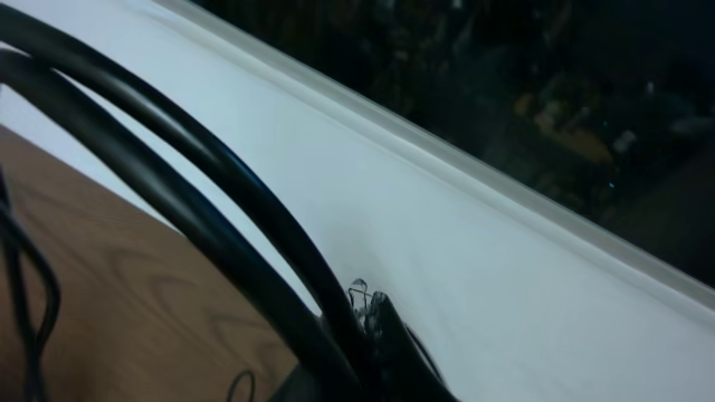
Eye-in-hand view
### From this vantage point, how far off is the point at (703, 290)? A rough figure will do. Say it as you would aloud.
seventeen inches

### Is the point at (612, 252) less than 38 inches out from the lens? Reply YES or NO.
YES

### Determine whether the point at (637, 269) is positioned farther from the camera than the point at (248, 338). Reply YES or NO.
NO

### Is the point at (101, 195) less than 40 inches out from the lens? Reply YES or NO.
YES

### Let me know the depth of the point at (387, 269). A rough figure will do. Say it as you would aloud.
twenty-one inches

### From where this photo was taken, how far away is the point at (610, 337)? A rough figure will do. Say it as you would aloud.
eighteen inches

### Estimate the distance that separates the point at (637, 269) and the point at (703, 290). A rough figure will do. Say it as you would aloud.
three inches

